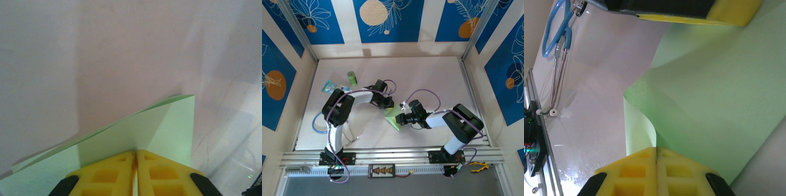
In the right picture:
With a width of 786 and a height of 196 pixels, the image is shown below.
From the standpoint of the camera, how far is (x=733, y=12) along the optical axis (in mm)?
74

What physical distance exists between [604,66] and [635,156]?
14.5 cm

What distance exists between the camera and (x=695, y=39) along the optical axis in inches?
4.40

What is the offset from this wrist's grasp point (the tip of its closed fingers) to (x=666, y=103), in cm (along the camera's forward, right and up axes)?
(2.6, 0.7, 2.9)

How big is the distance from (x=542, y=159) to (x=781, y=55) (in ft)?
1.237

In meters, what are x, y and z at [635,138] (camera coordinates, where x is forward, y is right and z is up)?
(0.126, -0.015, -0.031)

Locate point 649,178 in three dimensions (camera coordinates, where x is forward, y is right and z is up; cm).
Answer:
(6.0, -0.2, -3.0)

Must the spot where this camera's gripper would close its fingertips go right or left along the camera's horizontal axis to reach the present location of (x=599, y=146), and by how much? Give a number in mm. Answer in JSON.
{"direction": "left", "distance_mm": 61}

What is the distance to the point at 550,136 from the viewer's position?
291 millimetres

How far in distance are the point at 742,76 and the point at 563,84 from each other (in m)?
0.291

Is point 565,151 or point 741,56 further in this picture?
point 565,151

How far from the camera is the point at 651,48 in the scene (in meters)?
0.142

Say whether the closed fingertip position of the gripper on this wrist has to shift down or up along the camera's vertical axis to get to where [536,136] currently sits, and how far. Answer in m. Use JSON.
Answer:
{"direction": "down", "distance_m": 0.044}

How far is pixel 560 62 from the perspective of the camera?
320 millimetres

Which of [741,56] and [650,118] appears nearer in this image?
[741,56]

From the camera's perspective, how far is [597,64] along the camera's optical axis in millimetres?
210

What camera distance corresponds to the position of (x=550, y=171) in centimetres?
26.5

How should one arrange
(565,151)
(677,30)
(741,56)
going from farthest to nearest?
(565,151) → (677,30) → (741,56)

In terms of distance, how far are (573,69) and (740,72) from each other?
25.7 cm

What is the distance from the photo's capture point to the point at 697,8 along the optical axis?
0.065 meters

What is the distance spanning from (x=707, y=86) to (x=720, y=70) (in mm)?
12

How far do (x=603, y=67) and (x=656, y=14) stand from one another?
140 mm

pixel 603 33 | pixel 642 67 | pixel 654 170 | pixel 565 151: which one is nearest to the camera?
pixel 654 170

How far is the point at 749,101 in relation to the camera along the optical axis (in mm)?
83

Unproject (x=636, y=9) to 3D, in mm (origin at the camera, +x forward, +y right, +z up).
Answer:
(66, -7, 36)

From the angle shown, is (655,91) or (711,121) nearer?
(711,121)

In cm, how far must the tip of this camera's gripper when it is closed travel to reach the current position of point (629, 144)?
4.2
